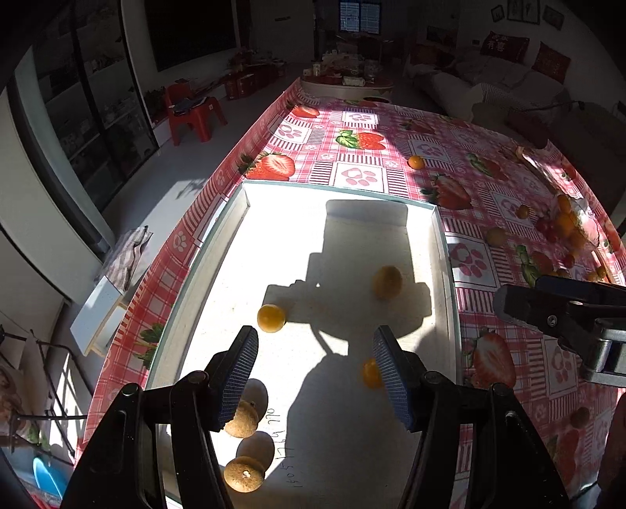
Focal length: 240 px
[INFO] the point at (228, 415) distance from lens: 69 mm
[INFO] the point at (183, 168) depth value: 1374 mm
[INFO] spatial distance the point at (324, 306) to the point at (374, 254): 72 mm
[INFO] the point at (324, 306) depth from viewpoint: 193 mm
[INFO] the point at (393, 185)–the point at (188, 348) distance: 296 mm
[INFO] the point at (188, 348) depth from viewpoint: 170 mm
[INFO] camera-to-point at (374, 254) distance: 223 mm
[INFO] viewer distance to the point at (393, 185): 292 mm
